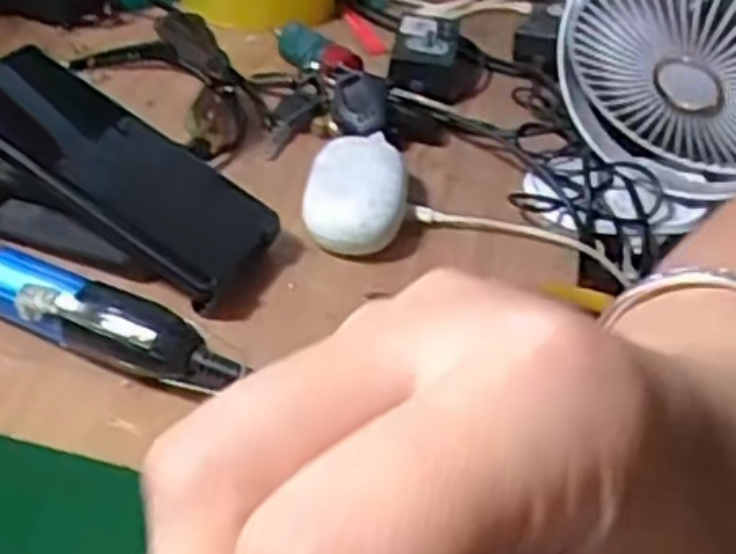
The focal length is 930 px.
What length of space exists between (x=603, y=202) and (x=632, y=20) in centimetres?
10.5

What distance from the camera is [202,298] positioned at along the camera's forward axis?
44.6cm

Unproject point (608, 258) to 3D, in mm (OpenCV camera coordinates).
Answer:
(136, -11, 528)

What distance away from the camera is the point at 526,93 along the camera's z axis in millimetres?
682

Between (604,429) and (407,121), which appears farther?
(407,121)

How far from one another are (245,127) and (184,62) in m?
0.09

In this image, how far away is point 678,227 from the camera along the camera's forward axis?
0.55 m

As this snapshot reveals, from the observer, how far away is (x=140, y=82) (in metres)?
0.64

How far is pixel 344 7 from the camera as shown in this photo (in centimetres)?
77.3

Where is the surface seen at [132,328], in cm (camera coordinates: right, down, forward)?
(-10.1, 2.2, 39.5)

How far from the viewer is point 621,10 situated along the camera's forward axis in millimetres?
503

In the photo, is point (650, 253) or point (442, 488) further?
point (650, 253)

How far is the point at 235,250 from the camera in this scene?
0.47m

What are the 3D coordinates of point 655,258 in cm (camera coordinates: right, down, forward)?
(17.0, -1.1, 55.2)

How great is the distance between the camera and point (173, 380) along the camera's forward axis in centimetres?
39.8

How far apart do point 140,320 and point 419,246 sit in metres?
0.18

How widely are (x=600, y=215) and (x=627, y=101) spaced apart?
3.01 inches

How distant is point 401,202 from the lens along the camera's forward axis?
19.86 inches

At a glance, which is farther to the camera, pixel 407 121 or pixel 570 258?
pixel 407 121

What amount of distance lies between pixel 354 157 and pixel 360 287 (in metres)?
0.09

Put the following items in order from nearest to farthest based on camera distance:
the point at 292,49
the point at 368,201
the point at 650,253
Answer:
the point at 368,201 → the point at 650,253 → the point at 292,49

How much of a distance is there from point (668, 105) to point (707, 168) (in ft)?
0.17

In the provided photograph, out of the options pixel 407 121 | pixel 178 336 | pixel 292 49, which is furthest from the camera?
pixel 292 49
